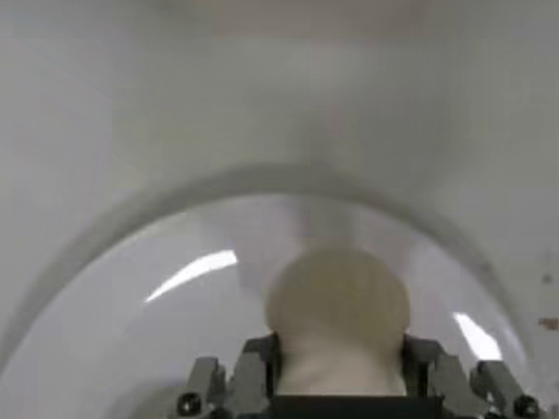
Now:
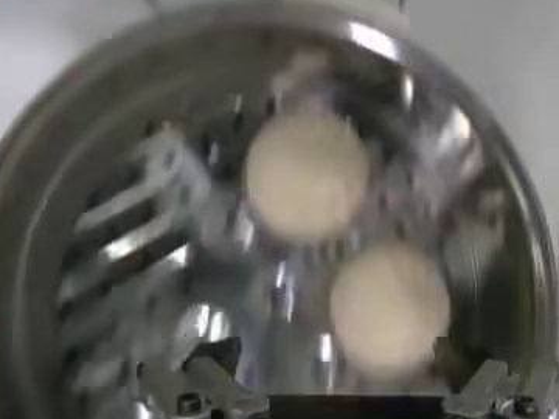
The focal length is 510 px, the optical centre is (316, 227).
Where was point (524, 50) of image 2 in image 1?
out of view
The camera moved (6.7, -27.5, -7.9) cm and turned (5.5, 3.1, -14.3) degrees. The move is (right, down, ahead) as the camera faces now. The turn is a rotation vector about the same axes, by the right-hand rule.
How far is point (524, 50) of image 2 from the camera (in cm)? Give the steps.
Match in image 1: out of view, so can't triangulate
Estimated depth ≈ 56.1 cm
